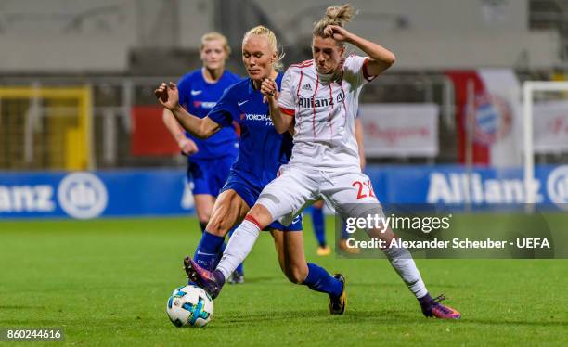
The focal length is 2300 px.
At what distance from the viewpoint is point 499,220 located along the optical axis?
2161 cm

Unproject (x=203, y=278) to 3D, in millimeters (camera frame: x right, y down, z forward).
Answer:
(-493, 646, 14125)

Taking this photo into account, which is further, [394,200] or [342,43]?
[394,200]

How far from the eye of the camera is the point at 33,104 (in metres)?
47.7

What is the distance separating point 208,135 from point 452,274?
25.4 ft

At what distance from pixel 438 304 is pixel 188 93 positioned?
7.36 m

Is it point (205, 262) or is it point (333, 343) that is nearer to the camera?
point (333, 343)

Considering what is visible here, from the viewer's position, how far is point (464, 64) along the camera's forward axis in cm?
5431

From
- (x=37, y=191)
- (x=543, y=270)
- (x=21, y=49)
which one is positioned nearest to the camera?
(x=543, y=270)

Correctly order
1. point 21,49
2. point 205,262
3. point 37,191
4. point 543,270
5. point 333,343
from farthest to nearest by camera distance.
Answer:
point 21,49 > point 37,191 > point 543,270 > point 205,262 > point 333,343

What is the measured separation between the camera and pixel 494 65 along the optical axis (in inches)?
2111

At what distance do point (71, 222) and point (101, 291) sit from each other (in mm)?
23360

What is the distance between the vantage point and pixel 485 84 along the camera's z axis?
4778 cm

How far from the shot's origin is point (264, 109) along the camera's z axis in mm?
16047

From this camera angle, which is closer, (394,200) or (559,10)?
(394,200)

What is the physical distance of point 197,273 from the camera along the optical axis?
14.1 meters

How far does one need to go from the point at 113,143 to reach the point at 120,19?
7.75 meters

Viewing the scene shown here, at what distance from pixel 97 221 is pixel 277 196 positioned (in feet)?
96.6

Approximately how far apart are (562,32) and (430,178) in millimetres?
10264

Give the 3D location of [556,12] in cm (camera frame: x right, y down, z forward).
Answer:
(651, -385, 5497)

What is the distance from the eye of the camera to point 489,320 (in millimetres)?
15227

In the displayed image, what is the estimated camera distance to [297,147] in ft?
49.8

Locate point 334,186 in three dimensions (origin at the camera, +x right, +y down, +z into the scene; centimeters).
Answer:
(33, 8, 1487)
